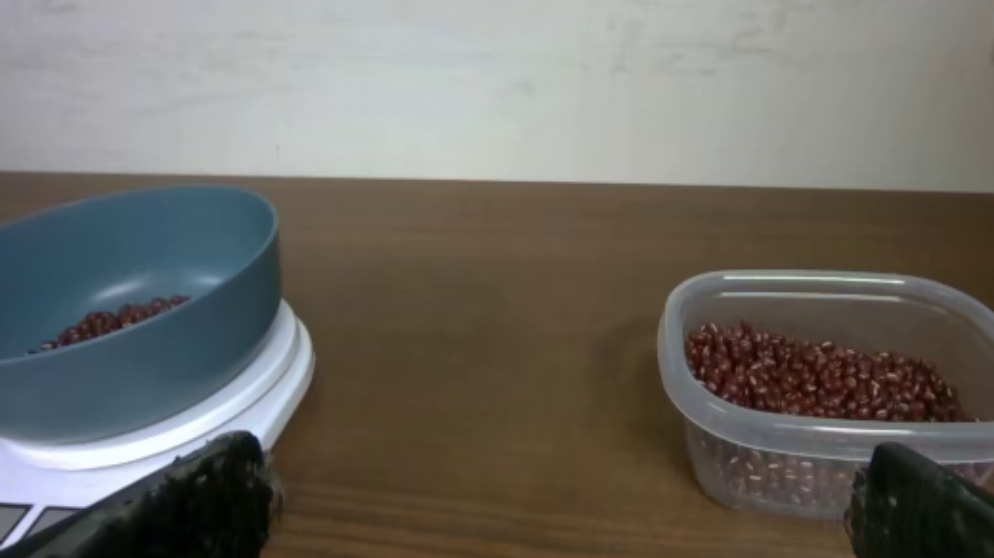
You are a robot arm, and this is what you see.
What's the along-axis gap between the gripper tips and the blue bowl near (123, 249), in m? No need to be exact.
Around 0.26m.
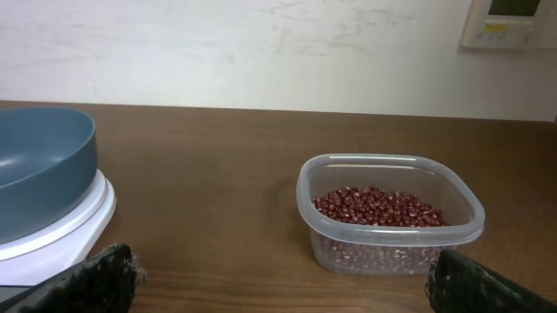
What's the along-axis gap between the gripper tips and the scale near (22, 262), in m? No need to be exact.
Around 0.13m.
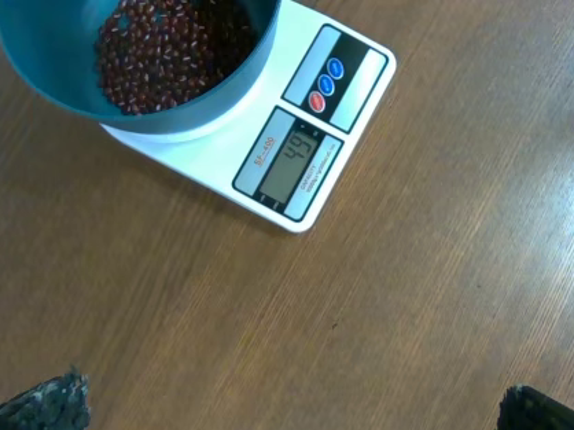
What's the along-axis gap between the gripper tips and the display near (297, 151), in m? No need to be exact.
Around 0.24m.
